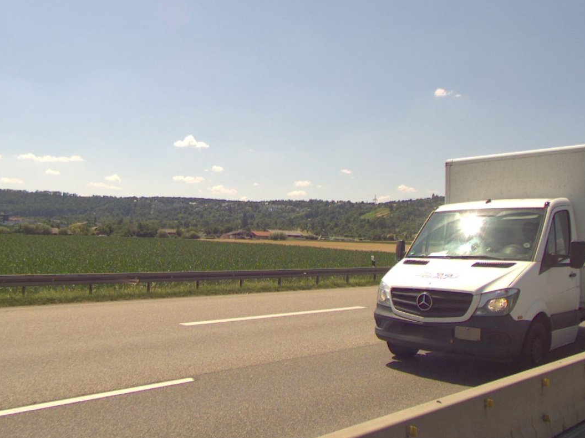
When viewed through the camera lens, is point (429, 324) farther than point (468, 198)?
No

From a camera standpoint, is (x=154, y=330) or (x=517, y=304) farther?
(x=154, y=330)

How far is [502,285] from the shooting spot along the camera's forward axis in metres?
6.82

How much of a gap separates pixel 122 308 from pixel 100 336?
4.42 metres

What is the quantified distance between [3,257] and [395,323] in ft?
155

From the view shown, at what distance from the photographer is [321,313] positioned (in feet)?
42.3

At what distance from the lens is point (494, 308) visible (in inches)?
269

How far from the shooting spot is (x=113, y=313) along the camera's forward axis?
11879mm

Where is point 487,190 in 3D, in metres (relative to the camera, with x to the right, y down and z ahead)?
(3.14, -0.43, 9.43)

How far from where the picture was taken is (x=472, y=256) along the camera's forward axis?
24.9ft

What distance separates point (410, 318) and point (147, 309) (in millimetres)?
7535

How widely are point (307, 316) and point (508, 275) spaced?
5955mm

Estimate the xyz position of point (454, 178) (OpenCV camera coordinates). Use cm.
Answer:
(269, -65, 968)

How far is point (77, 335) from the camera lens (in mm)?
8882

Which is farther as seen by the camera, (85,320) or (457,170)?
(85,320)

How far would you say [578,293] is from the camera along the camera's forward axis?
7.87 metres

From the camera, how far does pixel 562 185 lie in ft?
28.2

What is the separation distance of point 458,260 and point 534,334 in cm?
127

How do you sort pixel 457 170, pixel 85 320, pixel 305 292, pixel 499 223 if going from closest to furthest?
pixel 499 223, pixel 457 170, pixel 85 320, pixel 305 292

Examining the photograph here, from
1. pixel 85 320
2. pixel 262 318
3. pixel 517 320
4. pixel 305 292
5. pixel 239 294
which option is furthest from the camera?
pixel 305 292

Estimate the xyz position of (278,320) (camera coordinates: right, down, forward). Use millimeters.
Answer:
(-317, 2059, 11543)

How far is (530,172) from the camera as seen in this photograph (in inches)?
352

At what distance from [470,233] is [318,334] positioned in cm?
296
